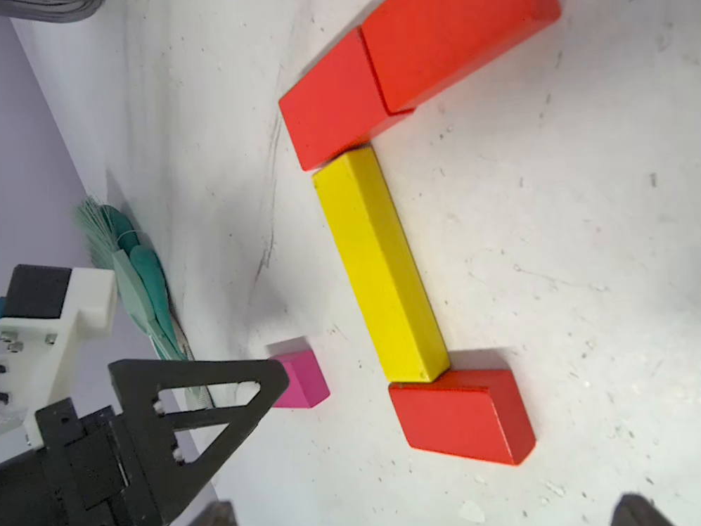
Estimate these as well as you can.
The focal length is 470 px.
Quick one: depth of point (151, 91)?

about 352 mm

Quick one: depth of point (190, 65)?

about 293 mm

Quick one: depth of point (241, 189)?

about 291 mm

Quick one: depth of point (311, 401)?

about 280 mm

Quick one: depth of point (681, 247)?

about 109 mm

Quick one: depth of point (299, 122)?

about 197 mm

